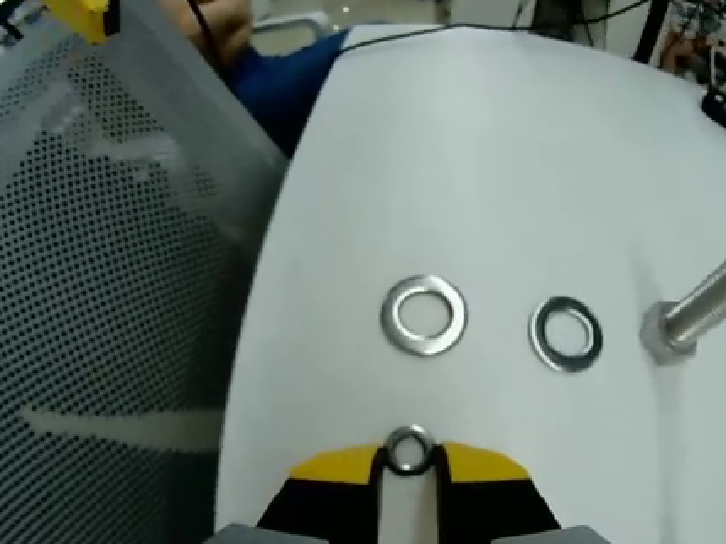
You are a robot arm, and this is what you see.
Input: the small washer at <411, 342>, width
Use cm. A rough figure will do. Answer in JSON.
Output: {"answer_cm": 4}
